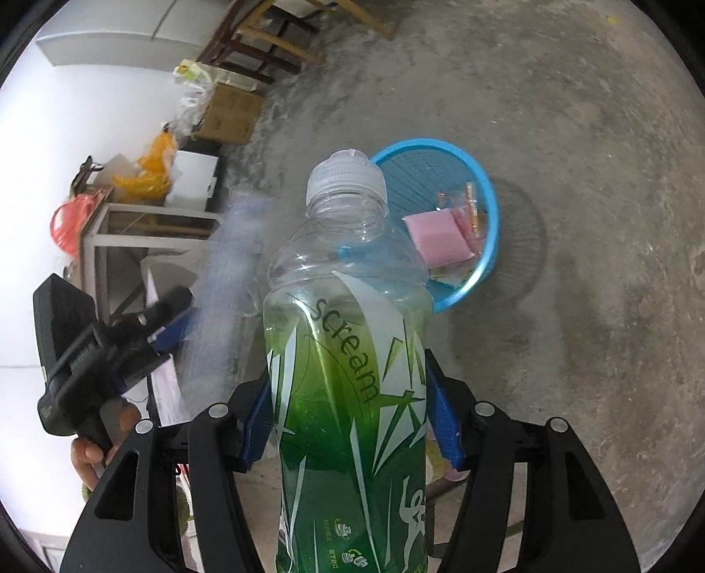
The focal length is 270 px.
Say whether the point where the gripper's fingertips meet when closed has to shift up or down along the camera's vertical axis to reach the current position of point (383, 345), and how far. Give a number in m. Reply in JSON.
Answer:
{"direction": "up", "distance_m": 0.019}

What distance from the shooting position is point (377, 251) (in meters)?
0.10

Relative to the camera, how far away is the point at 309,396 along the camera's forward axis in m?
0.08

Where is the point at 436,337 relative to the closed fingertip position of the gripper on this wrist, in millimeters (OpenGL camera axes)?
(179, -60, -415)

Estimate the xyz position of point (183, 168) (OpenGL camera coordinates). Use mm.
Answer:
(-984, 723, -1248)

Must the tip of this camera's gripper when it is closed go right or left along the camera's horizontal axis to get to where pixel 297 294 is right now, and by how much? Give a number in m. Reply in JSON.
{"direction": "left", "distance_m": 0.019}

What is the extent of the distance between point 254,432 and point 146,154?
1913 millimetres

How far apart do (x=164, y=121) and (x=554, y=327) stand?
7.653 feet

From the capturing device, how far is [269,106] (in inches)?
41.66

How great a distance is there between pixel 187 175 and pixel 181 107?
43.0 centimetres

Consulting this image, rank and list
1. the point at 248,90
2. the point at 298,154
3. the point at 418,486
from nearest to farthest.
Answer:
the point at 418,486 < the point at 298,154 < the point at 248,90

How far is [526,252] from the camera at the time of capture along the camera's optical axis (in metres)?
0.41

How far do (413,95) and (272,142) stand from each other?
27.47 inches

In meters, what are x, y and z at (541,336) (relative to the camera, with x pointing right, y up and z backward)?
(0.342, -0.080, -0.394)

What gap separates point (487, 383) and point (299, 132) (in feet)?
3.26

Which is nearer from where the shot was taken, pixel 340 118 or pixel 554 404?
pixel 554 404

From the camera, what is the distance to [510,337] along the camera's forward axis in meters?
0.44

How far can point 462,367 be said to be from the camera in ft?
1.65

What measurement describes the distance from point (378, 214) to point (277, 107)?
4.102ft

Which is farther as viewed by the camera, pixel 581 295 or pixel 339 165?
pixel 581 295

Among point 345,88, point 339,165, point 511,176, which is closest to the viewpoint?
point 339,165

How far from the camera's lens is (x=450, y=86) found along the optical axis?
0.48m

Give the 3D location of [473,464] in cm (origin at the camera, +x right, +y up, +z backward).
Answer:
(3.6, -5.1, -6.1)

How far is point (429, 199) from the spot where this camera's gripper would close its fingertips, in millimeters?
401

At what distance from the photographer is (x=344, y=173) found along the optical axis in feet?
0.39

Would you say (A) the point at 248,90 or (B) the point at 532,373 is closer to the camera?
(B) the point at 532,373

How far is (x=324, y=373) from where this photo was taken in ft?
0.27
